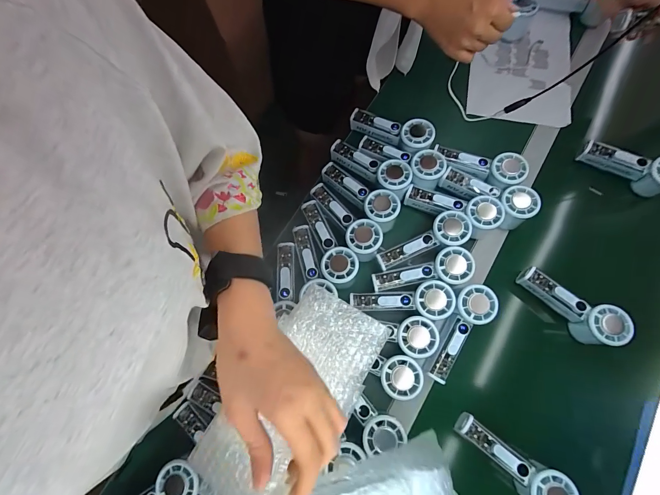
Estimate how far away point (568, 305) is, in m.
0.46
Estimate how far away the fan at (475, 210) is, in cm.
53.3
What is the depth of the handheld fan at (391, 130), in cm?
57.0
